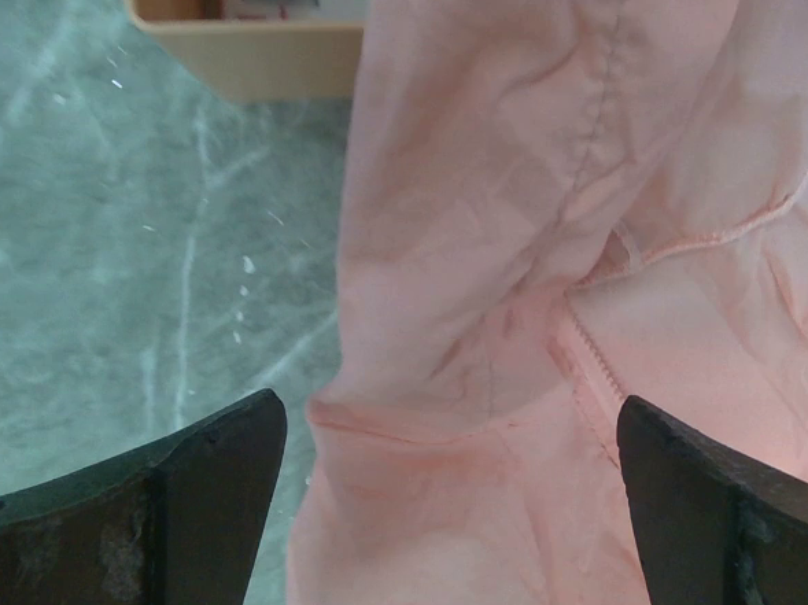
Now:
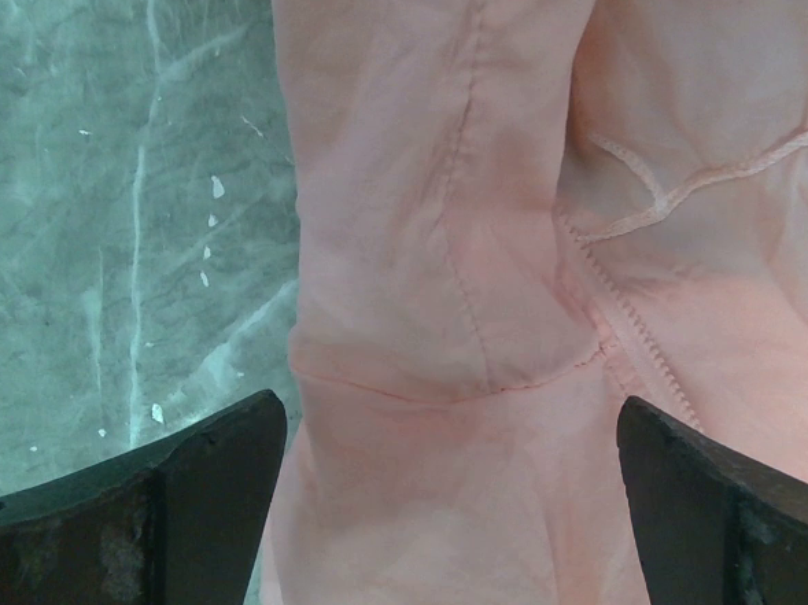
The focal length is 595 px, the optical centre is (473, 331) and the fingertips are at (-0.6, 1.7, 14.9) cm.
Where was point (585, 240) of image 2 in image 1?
[565, 291]
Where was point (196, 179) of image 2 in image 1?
[232, 259]
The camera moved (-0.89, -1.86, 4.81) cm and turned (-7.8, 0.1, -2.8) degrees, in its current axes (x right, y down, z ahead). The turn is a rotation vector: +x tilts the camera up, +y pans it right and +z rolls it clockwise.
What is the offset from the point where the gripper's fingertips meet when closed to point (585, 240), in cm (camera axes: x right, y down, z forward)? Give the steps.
Same point in image 1: (565, 291)
Lens distortion: small
Without the rotation = (565, 291) rotated by (7.8, -0.1, 2.8) degrees = (569, 213)
Disparity in y = 213 − 240 = -27 px
Pixels from centre = 213 − 331 = -118 px
Depth = (focal length × move down − pixels from centre × move ahead) ÷ disparity = (595 × (-1.86) − (-118) × 4.81) ÷ (-27) = (-1106.7 − (-567.58)) ÷ (-27) = -539.12 ÷ (-27) = 20.0 cm
Right of the camera = (x − centre x) × depth ÷ focal length = (585 − 473) × 20.0 ÷ 595 = 3.8 cm
Down from the camera = (y − centre y) × depth ÷ focal length = (240 − 331) × 20.0 ÷ 595 = -3.1 cm
From the fingertips = (right, down, depth) − fingertips = (3.8, -3.1, 20.0) − (-0.6, 1.7, 14.9) = (4.4, -4.8, 5.1) cm
Between the fingers? no
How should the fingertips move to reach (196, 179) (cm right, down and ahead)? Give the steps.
Same point in image 1: (232, 259)
Lens distortion: small
Without the rotation = (232, 259) rotated by (7.8, -0.1, 2.8) degrees = (230, 163)
Disparity in x = 230 − 196 = 34 px
Pixels from centre = 230 − 473 = -243 px
Depth = (focal length × move right − pixels from centre × move ahead) ÷ disparity = (595 × (-0.89) − (-243) × 4.81) ÷ 34 = (-529.55 − (-1168.83)) ÷ 34 = 639.28 ÷ 34 = 18.8 cm
Right of the camera = (x − centre x) × depth ÷ focal length = (196 − 473) × 18.8 ÷ 595 = -8.8 cm
Down from the camera = (y − centre y) × depth ÷ focal length = (179 − 331) × 18.8 ÷ 595 = -4.8 cm
From the fingertips = (right, down, depth) − fingertips = (-8.8, -4.8, 18.8) − (-0.6, 1.7, 14.9) = (-8.2, -6.5, 3.9) cm
Between the fingers? no
